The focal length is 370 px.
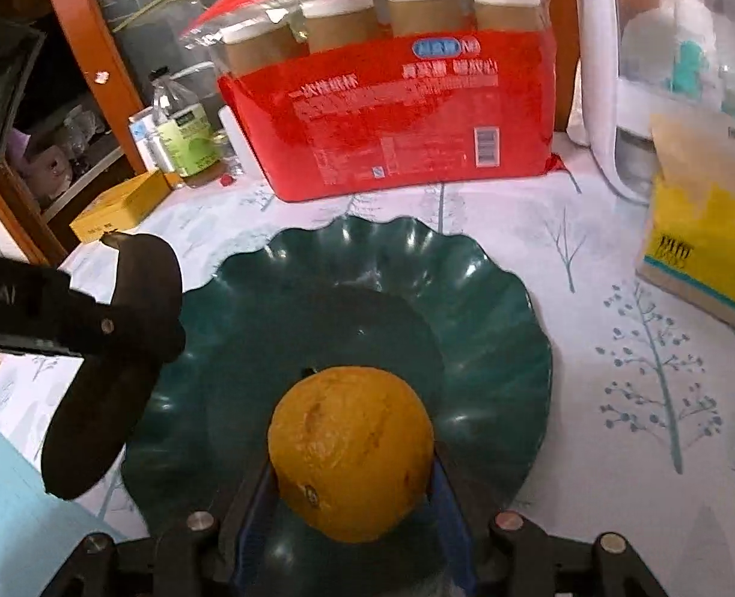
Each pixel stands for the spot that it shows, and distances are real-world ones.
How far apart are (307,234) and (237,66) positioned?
0.159 m

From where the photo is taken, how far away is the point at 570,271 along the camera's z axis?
22.2cm

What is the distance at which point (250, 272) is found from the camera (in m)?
0.257

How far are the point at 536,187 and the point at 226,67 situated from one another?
0.291 meters

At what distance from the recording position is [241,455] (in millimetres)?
168

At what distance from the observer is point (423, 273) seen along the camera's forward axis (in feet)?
0.747

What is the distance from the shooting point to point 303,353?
0.208 metres

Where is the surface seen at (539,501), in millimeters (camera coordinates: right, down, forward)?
(77, 85, 130)

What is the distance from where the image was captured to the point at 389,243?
0.807ft

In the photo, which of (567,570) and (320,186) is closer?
(567,570)

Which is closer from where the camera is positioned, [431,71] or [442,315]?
[442,315]

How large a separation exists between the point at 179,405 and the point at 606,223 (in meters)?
0.339

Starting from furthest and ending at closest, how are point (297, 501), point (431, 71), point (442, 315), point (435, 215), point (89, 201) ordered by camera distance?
1. point (89, 201)
2. point (435, 215)
3. point (431, 71)
4. point (442, 315)
5. point (297, 501)

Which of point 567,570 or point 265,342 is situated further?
point 265,342

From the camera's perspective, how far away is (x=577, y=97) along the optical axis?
36.5cm

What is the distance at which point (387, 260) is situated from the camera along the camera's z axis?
242 mm

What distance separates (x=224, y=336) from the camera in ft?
0.756

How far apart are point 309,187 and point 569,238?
0.772ft

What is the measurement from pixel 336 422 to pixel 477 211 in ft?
0.801

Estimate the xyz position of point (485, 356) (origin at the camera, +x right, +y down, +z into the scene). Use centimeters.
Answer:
(5.9, 2.8, 17.6)

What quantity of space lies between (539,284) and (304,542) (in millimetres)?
201

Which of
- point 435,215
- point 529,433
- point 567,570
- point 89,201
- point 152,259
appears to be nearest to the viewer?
point 567,570

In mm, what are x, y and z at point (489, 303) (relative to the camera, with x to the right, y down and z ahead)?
(66, 2, 193)
